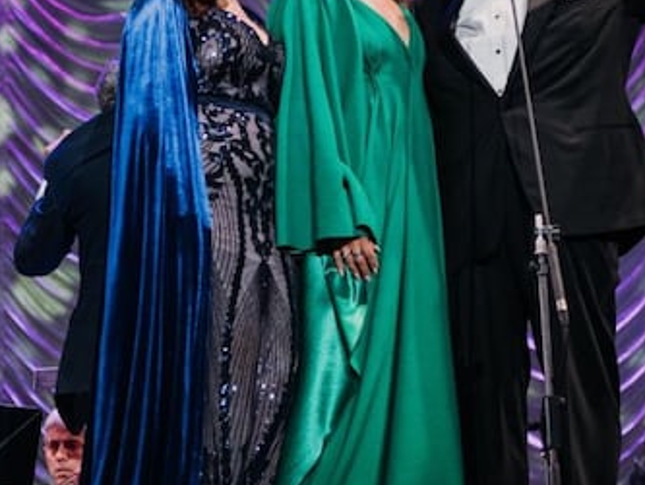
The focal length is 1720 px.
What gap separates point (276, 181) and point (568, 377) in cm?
87

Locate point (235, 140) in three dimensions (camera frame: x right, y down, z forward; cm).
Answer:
(-22, -25, 429)

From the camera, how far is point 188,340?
4141 mm

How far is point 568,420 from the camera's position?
429 cm

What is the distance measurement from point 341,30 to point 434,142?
0.41 metres

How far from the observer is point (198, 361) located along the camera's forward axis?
414 cm

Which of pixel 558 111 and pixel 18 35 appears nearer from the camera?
pixel 558 111

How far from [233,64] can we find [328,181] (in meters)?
0.39

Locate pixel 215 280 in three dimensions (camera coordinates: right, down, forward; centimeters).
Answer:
(-26, 9, 420)

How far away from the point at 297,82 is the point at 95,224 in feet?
3.73

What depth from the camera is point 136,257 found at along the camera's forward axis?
418 centimetres

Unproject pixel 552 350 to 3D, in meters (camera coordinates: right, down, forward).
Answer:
(0.56, 0.26, 4.21)

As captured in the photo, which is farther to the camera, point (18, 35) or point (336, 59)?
point (18, 35)

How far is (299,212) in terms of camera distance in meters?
4.20

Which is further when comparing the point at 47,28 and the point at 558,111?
the point at 47,28

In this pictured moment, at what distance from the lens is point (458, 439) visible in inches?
172

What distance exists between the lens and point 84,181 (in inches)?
206

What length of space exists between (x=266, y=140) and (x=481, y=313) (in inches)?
27.6

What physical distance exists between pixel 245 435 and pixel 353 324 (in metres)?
0.39

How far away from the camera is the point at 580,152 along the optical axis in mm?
4412

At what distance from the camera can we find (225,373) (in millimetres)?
4184
